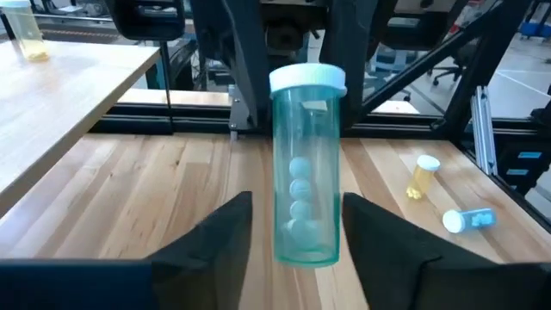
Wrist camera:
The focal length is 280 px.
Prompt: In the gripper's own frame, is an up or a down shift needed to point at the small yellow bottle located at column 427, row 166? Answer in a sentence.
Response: The gripper should go down.

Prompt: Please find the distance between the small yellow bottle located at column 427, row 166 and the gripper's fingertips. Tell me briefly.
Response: About 12.1 inches.

